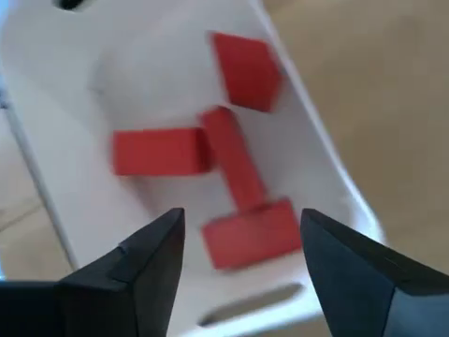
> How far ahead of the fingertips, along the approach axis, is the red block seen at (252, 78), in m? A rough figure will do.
0.07 m
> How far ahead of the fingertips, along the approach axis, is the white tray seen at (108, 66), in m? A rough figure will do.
0.15 m
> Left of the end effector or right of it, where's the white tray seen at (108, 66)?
left
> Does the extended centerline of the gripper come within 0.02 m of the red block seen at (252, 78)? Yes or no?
no
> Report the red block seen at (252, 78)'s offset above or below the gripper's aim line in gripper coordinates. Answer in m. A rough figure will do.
0.05 m up
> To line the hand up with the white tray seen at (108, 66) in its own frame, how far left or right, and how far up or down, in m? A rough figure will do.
0.10 m left, 0.05 m up
